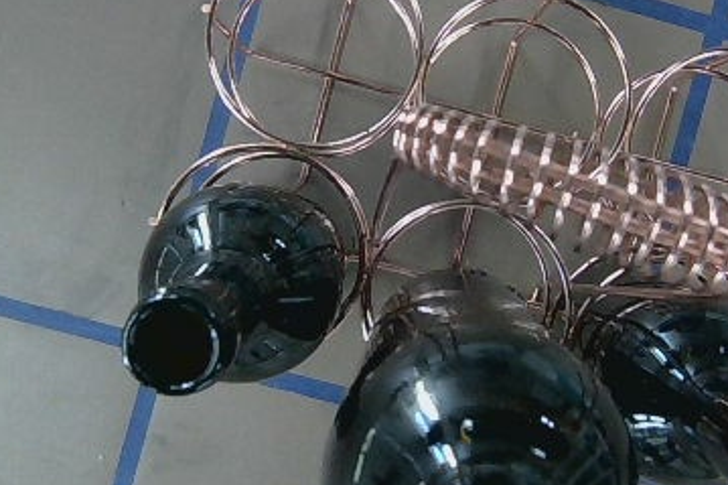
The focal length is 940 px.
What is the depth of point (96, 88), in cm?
48.2
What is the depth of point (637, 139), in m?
0.492
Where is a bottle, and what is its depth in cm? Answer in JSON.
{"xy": [242, 262], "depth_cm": 28.7}
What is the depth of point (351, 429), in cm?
21.0
